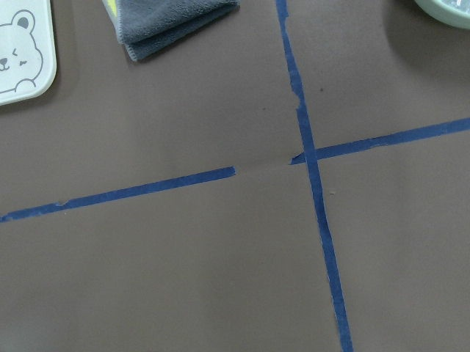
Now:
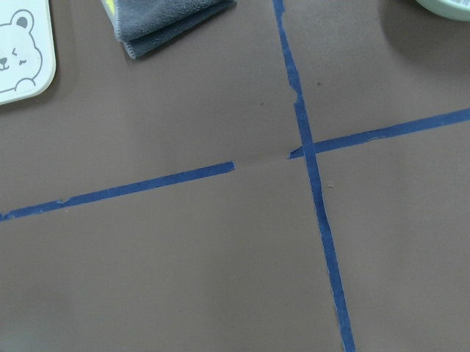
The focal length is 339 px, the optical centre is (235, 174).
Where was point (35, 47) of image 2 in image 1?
[36, 48]
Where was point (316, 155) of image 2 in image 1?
[318, 161]
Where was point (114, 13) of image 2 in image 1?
[116, 15]
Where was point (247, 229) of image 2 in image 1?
[247, 234]
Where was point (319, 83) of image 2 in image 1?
[321, 89]
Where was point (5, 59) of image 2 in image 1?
[5, 59]
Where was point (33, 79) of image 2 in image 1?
[33, 80]
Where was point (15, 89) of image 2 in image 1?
[15, 89]
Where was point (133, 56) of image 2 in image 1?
[134, 59]
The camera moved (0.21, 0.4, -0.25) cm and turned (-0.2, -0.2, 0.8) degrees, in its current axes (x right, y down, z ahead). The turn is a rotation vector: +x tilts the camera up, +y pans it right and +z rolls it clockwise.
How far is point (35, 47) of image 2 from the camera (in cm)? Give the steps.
Match in image 1: (36, 48)
Lens distortion: small
Without the rotation = (36, 48) rotated by (0.2, 0.2, -0.8) degrees = (36, 50)
Parallax in y = 50 - 47 = 3 px, too small to triangulate
Depth ≈ 37.7 cm
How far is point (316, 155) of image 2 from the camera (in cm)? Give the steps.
Match in image 1: (318, 161)
Lens distortion: small
Without the rotation = (318, 161) rotated by (0.2, 0.2, -0.8) degrees = (319, 159)
Parallax in y = 159 - 155 = 4 px, too small to triangulate
Depth ≈ 31.3 cm
